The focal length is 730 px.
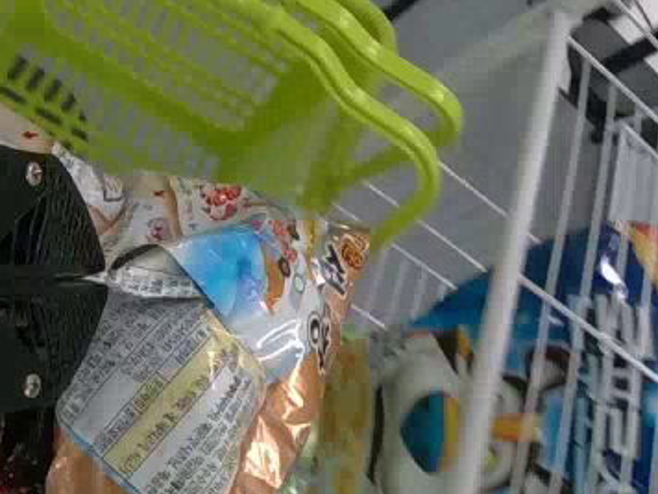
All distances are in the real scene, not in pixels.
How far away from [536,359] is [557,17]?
8.23 inches

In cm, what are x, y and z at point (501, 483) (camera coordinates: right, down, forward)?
(10.5, 14.4, 43.5)

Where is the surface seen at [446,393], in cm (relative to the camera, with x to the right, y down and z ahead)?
(8.0, 9.9, 48.9)

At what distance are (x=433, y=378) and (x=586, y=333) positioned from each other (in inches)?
4.26

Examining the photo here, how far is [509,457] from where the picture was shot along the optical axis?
441mm

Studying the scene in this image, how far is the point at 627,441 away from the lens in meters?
0.417

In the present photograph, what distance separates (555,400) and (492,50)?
0.224m

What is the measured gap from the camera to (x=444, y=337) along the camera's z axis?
1.704ft

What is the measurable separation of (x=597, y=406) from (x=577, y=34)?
202.6cm

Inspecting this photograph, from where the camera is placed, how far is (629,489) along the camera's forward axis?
1.340 ft

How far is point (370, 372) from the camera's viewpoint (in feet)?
1.762

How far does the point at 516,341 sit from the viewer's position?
48.1 centimetres

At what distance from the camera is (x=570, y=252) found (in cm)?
48.1

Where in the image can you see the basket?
(146, 4)

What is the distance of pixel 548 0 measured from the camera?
1.358 feet
